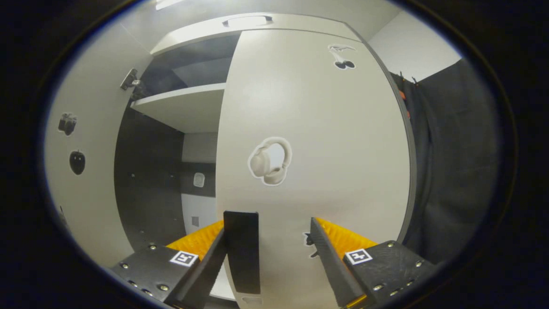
camera to the shelf at [181, 107] distance pls
Report lengths in inches. Leave out the unit.
10.2
Depth of pixel [187, 158] from the viewer? Report lengths in inches. Leave out the unit.
17.3
What's the distance from my viewpoint to pixel [390, 161]? Report lengths in inches. Leave out the unit.
5.9
From the camera, how far is pixel [231, 253]? Report lengths in inches. Leave out the unit.
4.4
